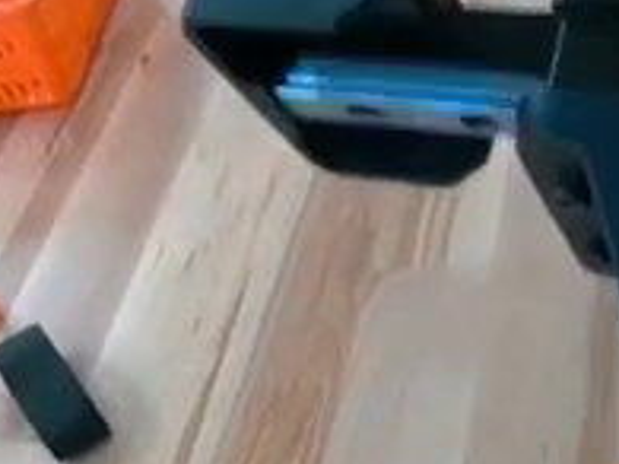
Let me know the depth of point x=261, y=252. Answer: 15.2 inches.
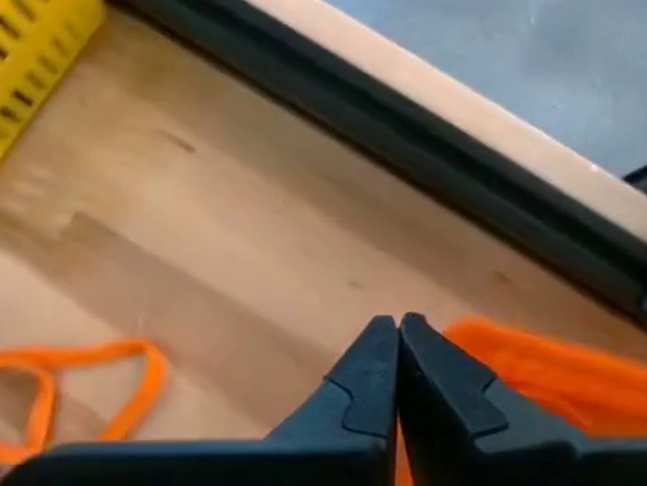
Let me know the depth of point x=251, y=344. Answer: 6.7 inches.
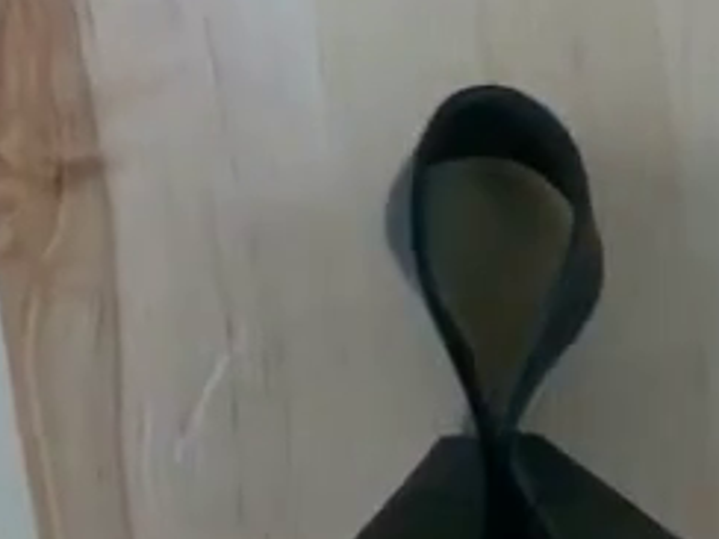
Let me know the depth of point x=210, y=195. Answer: 4.8 inches.
